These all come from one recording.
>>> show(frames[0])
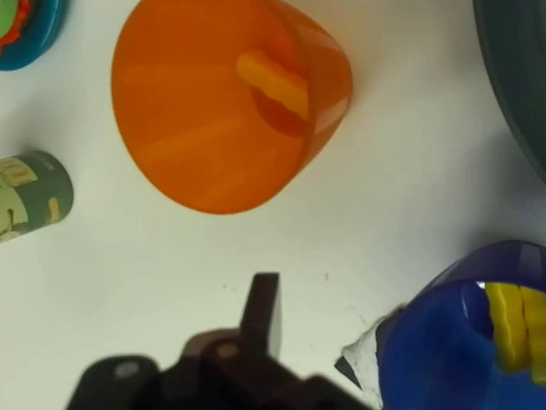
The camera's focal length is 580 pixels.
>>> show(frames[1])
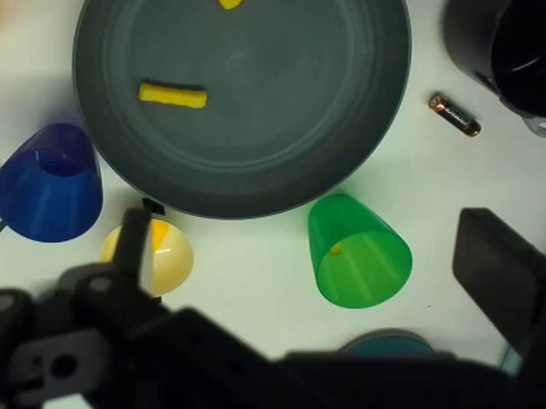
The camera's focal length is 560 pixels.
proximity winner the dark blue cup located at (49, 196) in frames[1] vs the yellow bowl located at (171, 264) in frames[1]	the dark blue cup
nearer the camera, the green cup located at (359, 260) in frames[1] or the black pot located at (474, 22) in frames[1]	the black pot
